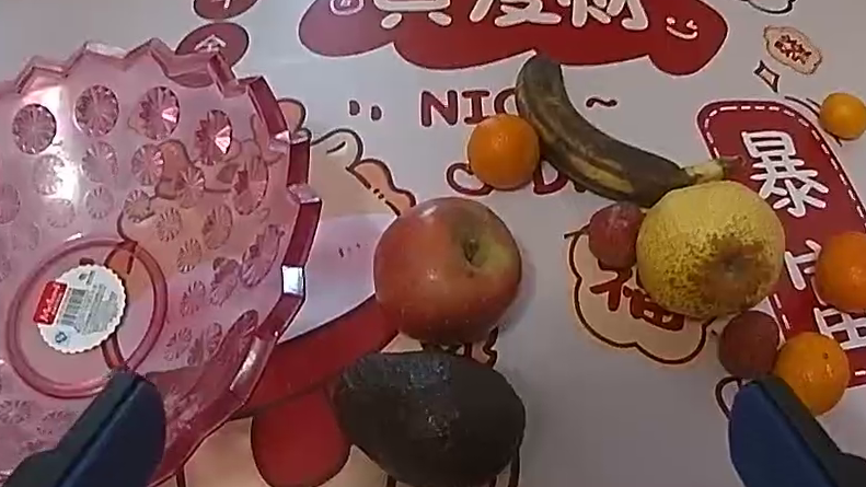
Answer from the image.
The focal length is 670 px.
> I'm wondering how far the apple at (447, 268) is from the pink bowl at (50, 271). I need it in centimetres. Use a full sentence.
The pink bowl at (50, 271) and the apple at (447, 268) sit about 22.7 cm from each other.
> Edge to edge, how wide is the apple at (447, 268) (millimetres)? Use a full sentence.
To grasp the apple at (447, 268), the gripper must open about 67 mm.
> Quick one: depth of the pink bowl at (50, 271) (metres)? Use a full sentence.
Looking through the camera, the pink bowl at (50, 271) is about 0.331 m away.
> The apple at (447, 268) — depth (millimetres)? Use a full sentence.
The range from the camera to the apple at (447, 268) is 279 mm.
